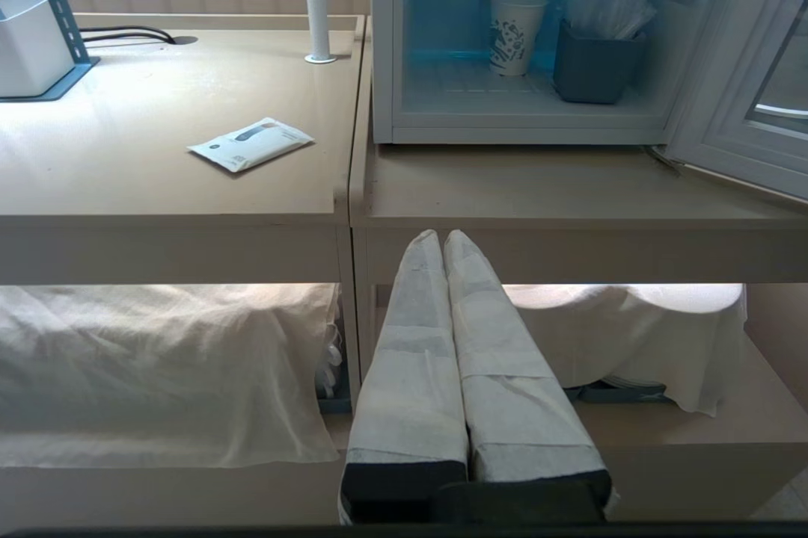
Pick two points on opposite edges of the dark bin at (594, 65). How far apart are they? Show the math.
Actual size ~ 8.9 cm
Endpoints: (556, 59), (634, 72)
Size in pixels = sqrt((634 - 556)**2 + (72 - 59)**2) = 79 px
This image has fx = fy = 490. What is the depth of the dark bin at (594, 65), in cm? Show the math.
Depth = focal length * actual size / size in pixels = 490 * 8.9 / 79 = 55.2 cm
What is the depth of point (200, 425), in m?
0.842
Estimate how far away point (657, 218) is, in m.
0.517
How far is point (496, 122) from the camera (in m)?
0.583
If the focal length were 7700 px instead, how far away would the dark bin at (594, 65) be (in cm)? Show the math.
Depth = focal length * actual size / size in pixels = 7700 * 8.9 / 79 = 867.5 cm
